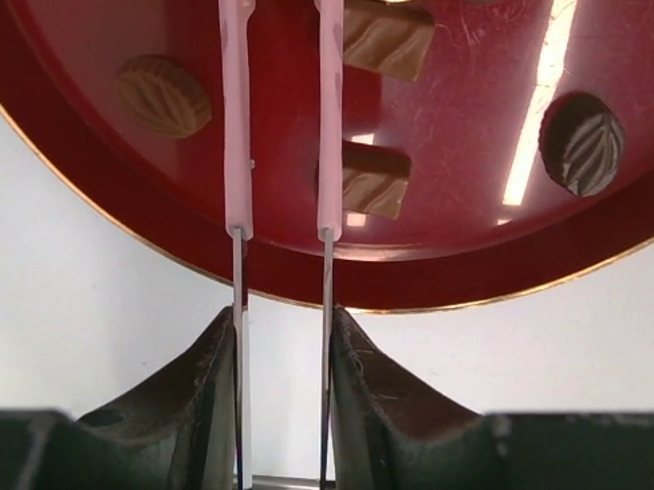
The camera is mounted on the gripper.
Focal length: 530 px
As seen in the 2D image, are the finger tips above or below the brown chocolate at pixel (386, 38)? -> below
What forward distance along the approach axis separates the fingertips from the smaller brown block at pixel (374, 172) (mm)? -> 63 millimeters
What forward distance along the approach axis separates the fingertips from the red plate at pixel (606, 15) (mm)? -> 88 millimeters
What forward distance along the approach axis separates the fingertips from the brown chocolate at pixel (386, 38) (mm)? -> 77 millimeters
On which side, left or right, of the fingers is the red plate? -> right
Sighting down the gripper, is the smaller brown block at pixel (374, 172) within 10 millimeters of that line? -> no
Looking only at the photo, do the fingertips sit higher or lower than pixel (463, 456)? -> higher
